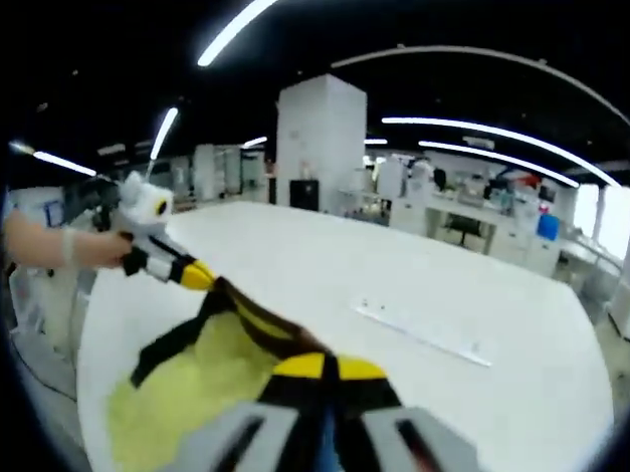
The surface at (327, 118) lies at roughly 2.5 m from the camera.
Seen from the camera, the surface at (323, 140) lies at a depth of 2.6 m.
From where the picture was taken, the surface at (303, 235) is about 0.8 m away.
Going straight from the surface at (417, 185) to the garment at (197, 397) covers 2.4 m.
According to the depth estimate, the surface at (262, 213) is 1.3 m from the camera.
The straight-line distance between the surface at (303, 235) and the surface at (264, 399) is 0.8 m.
